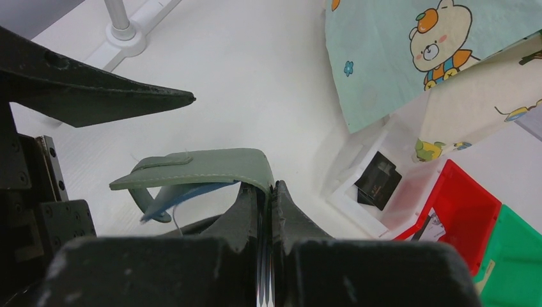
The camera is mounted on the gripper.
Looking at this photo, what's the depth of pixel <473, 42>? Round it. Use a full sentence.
The image puts pixel <473, 42> at a depth of 10 inches.
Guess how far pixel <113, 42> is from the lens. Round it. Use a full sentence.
Looking through the camera, pixel <113, 42> is about 17 inches away.
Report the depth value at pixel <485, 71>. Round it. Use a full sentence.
The image puts pixel <485, 71> at a depth of 10 inches.
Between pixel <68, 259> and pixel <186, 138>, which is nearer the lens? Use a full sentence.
Of pixel <186, 138> and pixel <68, 259>, the lower depth value goes to pixel <68, 259>.
